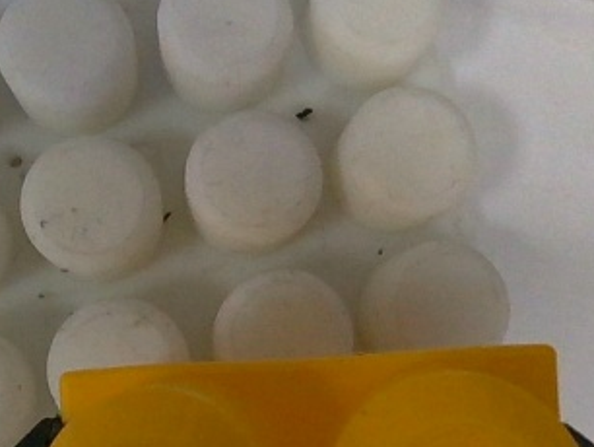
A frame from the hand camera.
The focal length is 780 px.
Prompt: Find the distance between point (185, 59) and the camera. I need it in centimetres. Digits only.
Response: 15.3

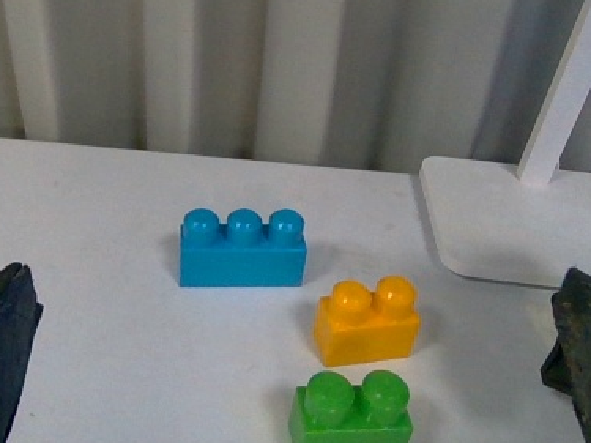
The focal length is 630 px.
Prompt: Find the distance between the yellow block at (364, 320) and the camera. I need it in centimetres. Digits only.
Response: 43.4

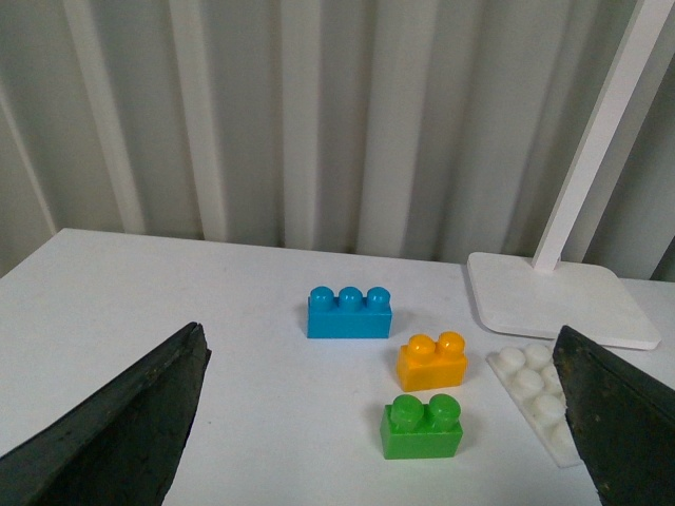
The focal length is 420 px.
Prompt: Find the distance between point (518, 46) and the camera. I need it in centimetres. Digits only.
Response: 53.8

